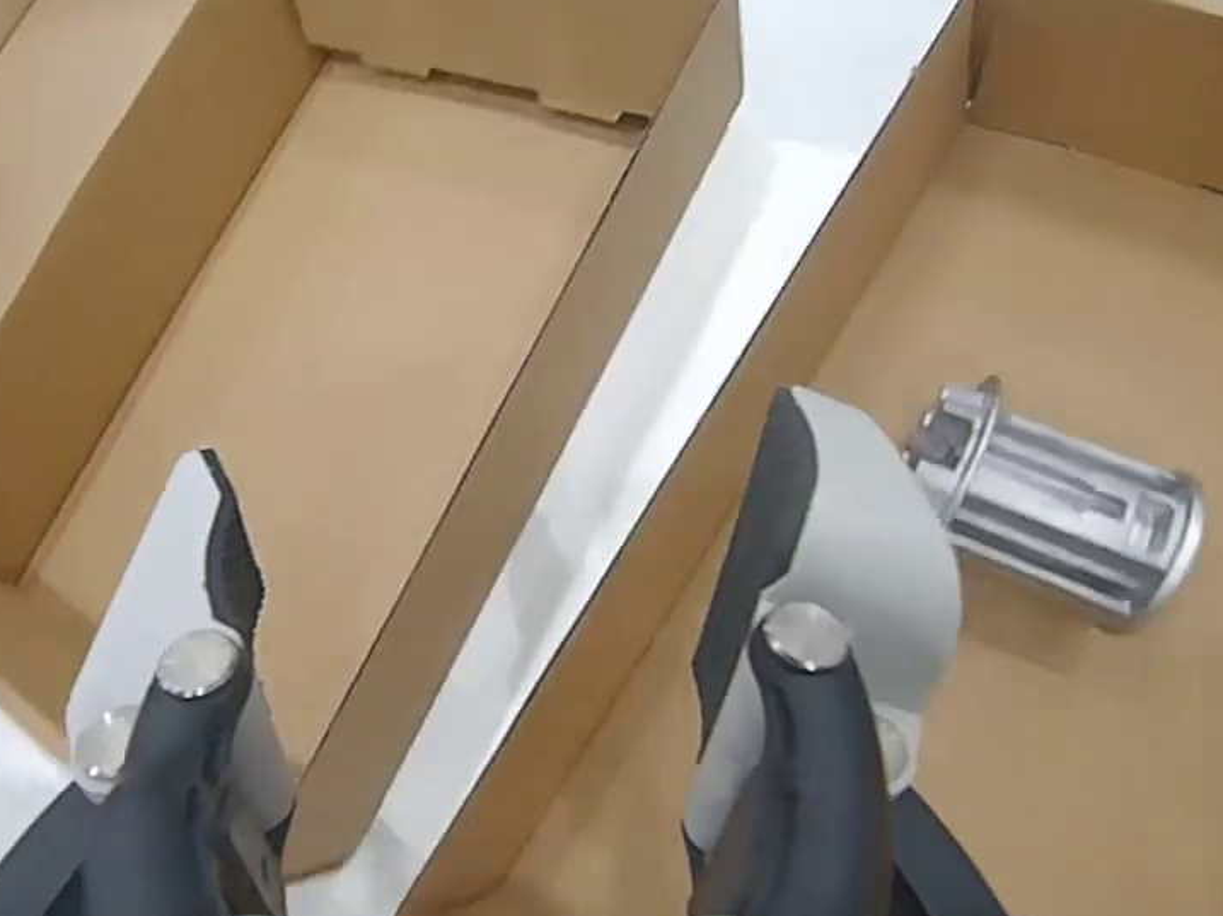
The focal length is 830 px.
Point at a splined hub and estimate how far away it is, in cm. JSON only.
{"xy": [1070, 524], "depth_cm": 20.6}
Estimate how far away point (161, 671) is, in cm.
8.5
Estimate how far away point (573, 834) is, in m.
0.27
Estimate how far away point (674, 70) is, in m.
0.29
